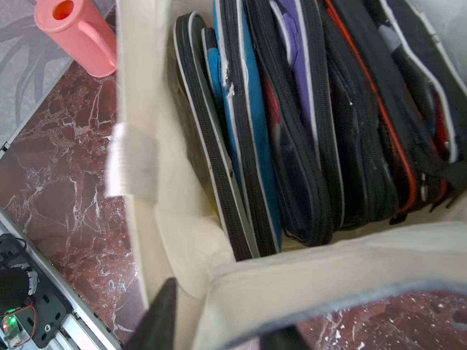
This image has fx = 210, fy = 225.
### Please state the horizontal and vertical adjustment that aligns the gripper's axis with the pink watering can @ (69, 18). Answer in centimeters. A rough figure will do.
24 centimeters to the left, 14 centimeters up.

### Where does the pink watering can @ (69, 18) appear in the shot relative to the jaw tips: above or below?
Above.

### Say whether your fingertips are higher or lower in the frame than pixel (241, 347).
Higher.

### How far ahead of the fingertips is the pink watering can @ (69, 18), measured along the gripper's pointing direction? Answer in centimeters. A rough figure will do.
34 centimeters.

